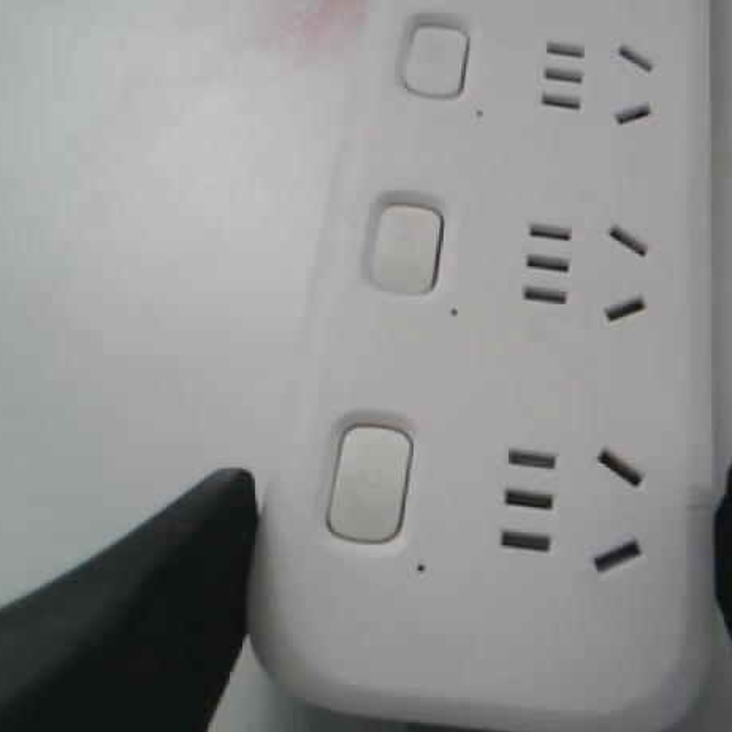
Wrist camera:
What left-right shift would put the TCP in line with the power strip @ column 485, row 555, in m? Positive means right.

-0.001

